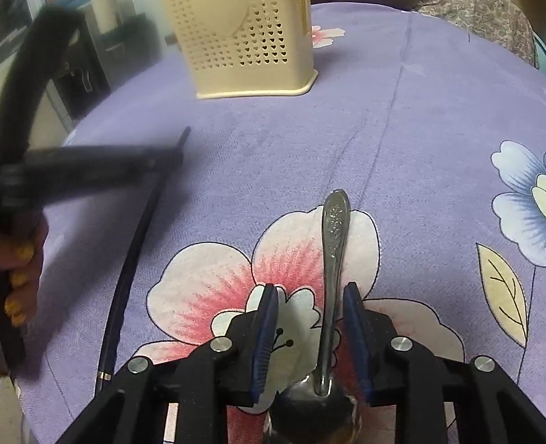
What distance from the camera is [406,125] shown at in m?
0.195

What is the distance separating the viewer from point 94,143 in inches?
11.77

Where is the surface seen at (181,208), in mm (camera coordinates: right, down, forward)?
(-63, -9, 187)

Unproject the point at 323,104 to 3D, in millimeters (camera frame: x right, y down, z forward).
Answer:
(44, -106, 234)

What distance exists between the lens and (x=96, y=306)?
15.2cm

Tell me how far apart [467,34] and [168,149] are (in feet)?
1.705

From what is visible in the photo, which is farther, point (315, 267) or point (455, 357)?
point (315, 267)

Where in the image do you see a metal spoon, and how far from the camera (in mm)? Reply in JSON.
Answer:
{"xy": [335, 237], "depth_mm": 144}

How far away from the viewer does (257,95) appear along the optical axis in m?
0.267

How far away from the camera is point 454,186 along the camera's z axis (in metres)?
0.150

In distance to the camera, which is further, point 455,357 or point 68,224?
point 68,224

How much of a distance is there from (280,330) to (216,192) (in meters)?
0.105

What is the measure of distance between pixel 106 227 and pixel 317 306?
0.560ft

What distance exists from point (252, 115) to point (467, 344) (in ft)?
0.779

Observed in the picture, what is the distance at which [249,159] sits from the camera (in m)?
0.203

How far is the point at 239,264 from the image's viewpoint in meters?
0.150

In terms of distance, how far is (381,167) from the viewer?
0.565 feet

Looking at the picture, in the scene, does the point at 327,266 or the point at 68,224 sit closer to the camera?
the point at 327,266
